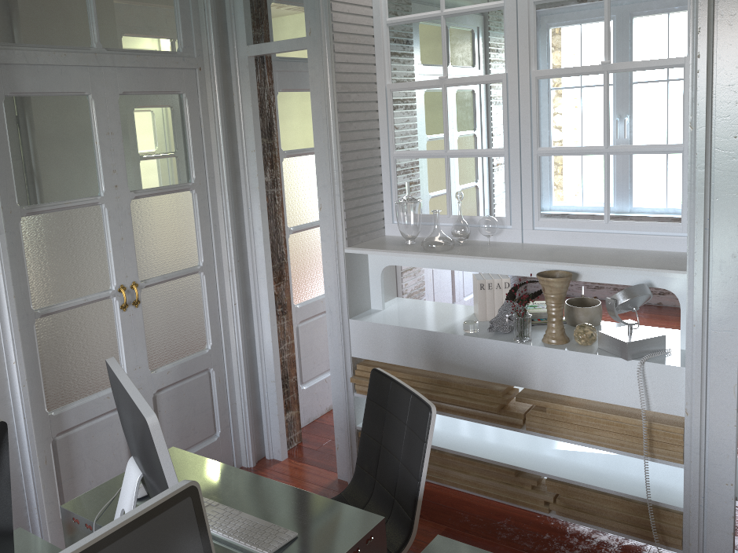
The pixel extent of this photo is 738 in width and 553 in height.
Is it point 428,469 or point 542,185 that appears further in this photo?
point 428,469

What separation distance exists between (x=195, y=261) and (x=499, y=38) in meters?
1.78

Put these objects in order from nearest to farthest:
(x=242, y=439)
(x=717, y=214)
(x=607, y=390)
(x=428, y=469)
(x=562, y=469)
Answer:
(x=717, y=214) → (x=607, y=390) → (x=562, y=469) → (x=428, y=469) → (x=242, y=439)

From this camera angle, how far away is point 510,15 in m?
2.90

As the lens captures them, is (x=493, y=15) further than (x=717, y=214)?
Yes

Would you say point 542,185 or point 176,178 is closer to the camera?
point 542,185

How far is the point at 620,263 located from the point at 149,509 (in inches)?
79.1

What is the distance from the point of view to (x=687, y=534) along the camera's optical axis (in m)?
2.65

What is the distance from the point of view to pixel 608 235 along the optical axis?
9.48 feet

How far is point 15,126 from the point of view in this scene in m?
2.62

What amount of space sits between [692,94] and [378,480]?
1.67m

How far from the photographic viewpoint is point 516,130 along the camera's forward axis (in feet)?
9.86

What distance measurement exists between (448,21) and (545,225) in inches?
40.2

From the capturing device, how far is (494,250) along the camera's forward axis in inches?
118

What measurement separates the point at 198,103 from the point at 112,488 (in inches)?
74.3

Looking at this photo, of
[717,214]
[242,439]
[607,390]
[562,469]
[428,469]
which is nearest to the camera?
[717,214]

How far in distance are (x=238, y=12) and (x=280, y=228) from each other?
43.9 inches

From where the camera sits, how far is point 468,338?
9.85 ft

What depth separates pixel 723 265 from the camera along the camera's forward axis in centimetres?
236

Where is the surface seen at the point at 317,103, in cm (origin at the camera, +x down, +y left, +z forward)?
(-80, 24, 317)

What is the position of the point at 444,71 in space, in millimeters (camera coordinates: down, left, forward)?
(-943, -348, 3156)

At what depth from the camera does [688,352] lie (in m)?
2.50

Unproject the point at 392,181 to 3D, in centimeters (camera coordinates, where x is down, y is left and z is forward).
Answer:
(-47, -12, 343)
